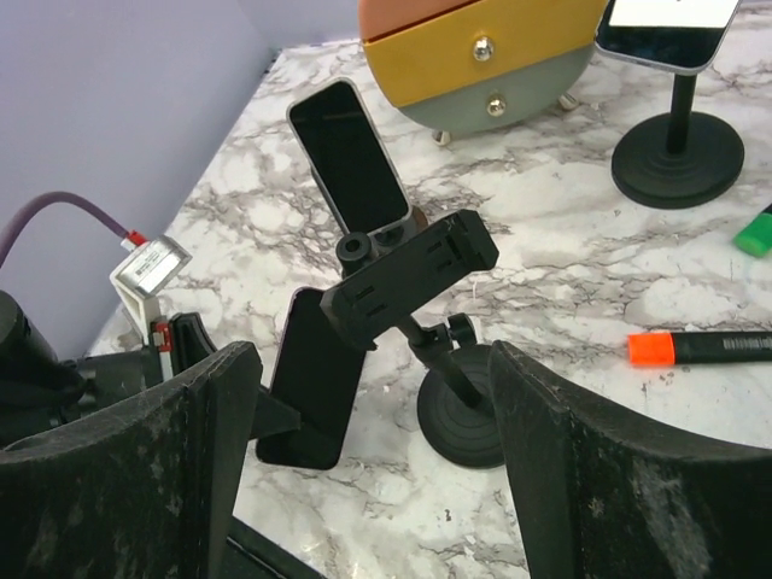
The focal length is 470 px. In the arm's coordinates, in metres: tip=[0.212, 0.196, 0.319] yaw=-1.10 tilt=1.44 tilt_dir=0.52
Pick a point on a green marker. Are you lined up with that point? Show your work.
Green marker: pixel (754, 240)
Where the gripper would land, going straight down: (529, 498)
Gap right in the picture ≈ 0.220 m
Gap up in the picture ≈ 0.180 m
Picture right, in the arm's axes = (cos(yaw), sin(yaw)) = (cos(-1.10), sin(-1.10)) = (0.454, -0.891)
Picture up, in the arm's axes = (-sin(yaw), cos(yaw)) = (0.891, 0.454)
Move = gap right × picture right + gap up × picture up = 0.220 × (0.454, -0.891) + 0.180 × (0.891, 0.454) = (0.260, -0.114) m
Target = tip + move = (0.212, 0.196) + (0.260, -0.114) = (0.472, 0.082) m
Length of the move = √(0.260² + (-0.114)²) = 0.284 m
Lined up (within 0.02 m)? 0.284 ≥ 0.02, so no
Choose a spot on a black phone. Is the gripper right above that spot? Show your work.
Black phone: pixel (682, 48)
Where the gripper would land, going straight down: (529, 498)
Gap right in the picture ≈ 0.160 m
Gap up in the picture ≈ 0.208 m
Picture right, in the arm's axes = (cos(yaw), sin(yaw)) = (cos(-1.10), sin(-1.10)) = (0.454, -0.891)
Picture up, in the arm's axes = (-sin(yaw), cos(yaw)) = (0.891, 0.454)
Move = gap right × picture right + gap up × picture up = 0.160 × (0.454, -0.891) + 0.208 × (0.891, 0.454) = (0.258, -0.048) m
Target = tip + move = (0.212, 0.196) + (0.258, -0.048) = (0.470, 0.148) m
Length of the move = √(0.258² + (-0.048)²) = 0.262 m
Lined up (within 0.02 m)? 0.262 ≥ 0.02, so no
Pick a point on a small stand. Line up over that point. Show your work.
Small stand: pixel (679, 159)
Where the gripper would land, going straight down: (529, 498)
Gap right in the picture ≈ 0.193 m
Gap up in the picture ≈ 0.278 m
Picture right, in the arm's axes = (cos(yaw), sin(yaw)) = (cos(-1.10), sin(-1.10)) = (0.454, -0.891)
Picture up, in the arm's axes = (-sin(yaw), cos(yaw)) = (0.891, 0.454)
Move = gap right × picture right + gap up × picture up = 0.193 × (0.454, -0.891) + 0.278 × (0.891, 0.454) = (0.335, -0.046) m
Target = tip + move = (0.212, 0.196) + (0.335, -0.046) = (0.547, 0.150) m
Length of the move = √(0.335² + (-0.046)²) = 0.338 m
Already lined up (within 0.02 m)? 0.338 ≥ 0.02, so no
